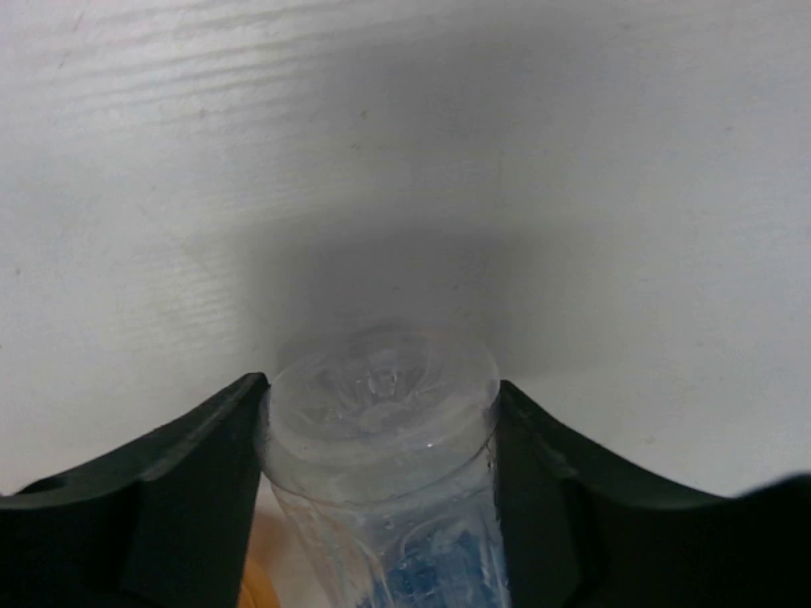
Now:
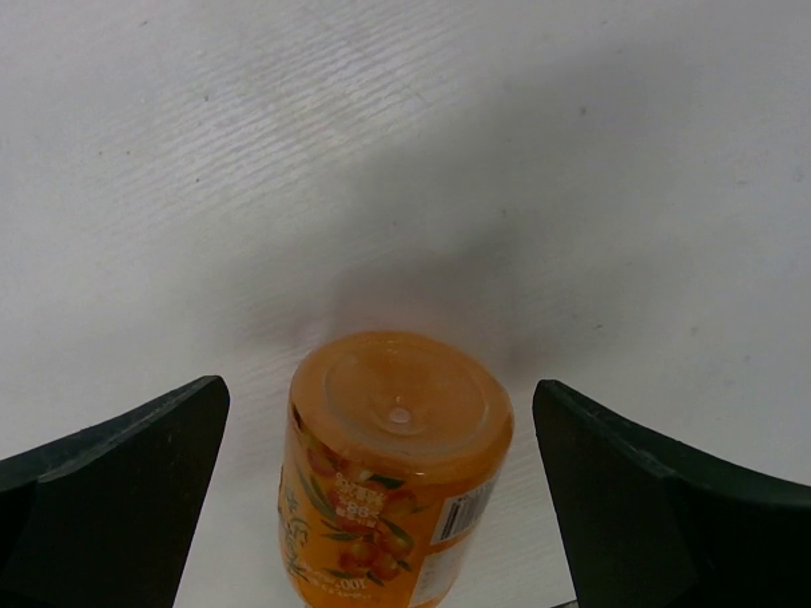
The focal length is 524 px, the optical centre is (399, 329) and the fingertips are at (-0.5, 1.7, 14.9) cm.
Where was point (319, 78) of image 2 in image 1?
[152, 278]
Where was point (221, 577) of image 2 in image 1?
out of view
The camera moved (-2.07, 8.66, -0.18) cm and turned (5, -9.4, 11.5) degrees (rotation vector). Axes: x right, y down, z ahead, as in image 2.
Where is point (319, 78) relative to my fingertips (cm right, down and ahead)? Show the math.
Match in image 1: (152, 278)
Lens distortion: small
Without the rotation = (152, 278) rotated by (-5, 9.4, -11.5) degrees = (250, 364)
Disparity in y = 364 - 78 = 286 px
Pixels from centre = 364 - 329 = 35 px
Depth = (focal length · move down - pixels from centre · move ahead) / disparity = (524 · 8.66 - 35 · (-0.18)) / 286 = (4537.84 - (-6.3)) / 286 = 4544.14 / 286 = 15.9 cm
Right of the camera = (x - centre x) · depth / focal length = (319 - 399) · 15.9 / 524 = -2.4 cm
Down from the camera = (y - centre y) · depth / focal length = (78 - 329) · 15.9 / 524 = -7.6 cm
Offset = (right, down, depth) - fingertips = (-2.4, -7.6, 15.9) - (-0.5, 1.7, 14.9) = (-1.9, -9.3, 1.0) cm
Is that point where the fingertips would close? no
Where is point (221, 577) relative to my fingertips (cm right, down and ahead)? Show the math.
Match in image 1: out of view, so can't triangulate
Estimated depth ≈ 22.0 cm
Right of the camera ≈ -7.6 cm
Down from the camera ≈ 10.6 cm
Offset = (right, down, depth) - fingertips = (-7.6, 10.6, 22.0) - (-0.5, 1.7, 14.9) = (-7.1, 8.9, 7.1) cm
Is that point where the fingertips would close? no
